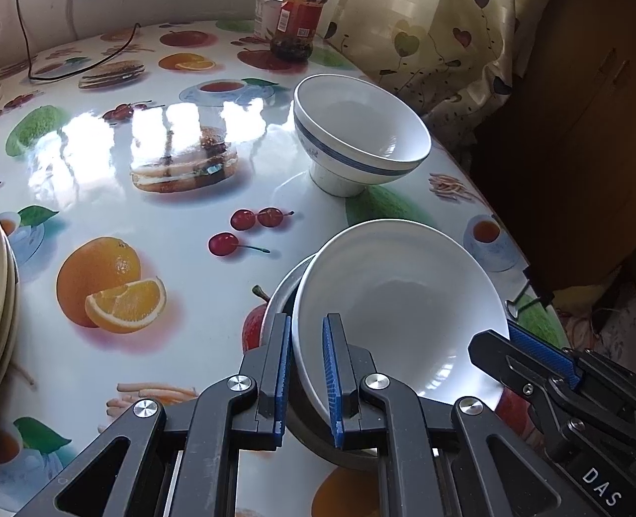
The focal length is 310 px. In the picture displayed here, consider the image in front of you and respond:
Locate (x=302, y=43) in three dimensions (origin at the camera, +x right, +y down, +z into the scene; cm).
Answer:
(-1.9, -31.0, 36.3)

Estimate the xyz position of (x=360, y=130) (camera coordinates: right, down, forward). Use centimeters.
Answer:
(3.7, -10.8, 24.3)

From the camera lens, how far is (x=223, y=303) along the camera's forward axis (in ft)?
0.594

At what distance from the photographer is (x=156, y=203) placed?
20.2 centimetres

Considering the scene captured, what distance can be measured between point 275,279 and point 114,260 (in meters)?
0.111

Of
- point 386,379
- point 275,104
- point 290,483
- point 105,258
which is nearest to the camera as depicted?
point 386,379

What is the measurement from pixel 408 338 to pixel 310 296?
62mm

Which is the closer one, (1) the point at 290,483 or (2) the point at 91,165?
(1) the point at 290,483

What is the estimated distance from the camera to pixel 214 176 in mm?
230

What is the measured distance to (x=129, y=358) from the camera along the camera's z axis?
5.72 inches

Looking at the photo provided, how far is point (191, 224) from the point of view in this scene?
0.663ft

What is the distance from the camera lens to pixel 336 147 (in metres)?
0.183

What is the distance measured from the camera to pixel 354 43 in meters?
0.492

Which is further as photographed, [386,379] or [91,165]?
[91,165]

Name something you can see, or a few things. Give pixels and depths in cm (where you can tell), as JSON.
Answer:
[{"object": "blue band", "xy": [350, 161]}, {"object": "wide white bowl", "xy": [406, 305], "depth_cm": 15.1}, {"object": "red-lidded jar", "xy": [301, 16], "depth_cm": 32.4}, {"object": "metal bowl", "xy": [277, 306]}, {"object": "fruit-print cloth", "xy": [117, 280], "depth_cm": 16.5}, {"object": "white tub", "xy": [269, 11], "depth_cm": 36.0}]

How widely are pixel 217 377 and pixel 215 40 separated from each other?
487 millimetres

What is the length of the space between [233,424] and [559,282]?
1090 millimetres

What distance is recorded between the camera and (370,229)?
14.0 centimetres
